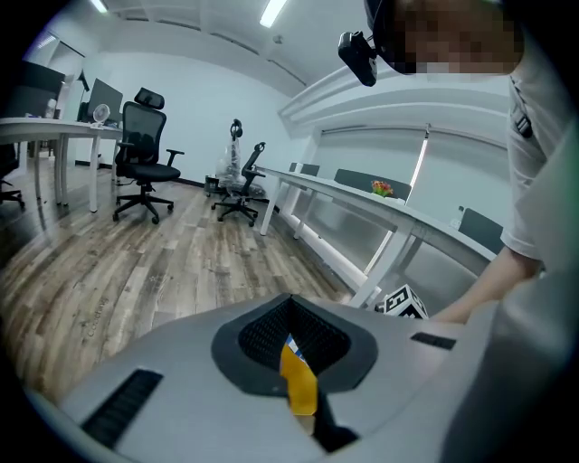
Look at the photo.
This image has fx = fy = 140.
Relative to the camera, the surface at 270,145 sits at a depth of 2.651 m.
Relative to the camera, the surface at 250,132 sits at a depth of 2.371 m.
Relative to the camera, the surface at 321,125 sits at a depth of 1.981 m.
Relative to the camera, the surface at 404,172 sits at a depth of 1.062 m.
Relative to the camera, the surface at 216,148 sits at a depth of 2.255 m.
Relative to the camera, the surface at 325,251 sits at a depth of 1.689 m.
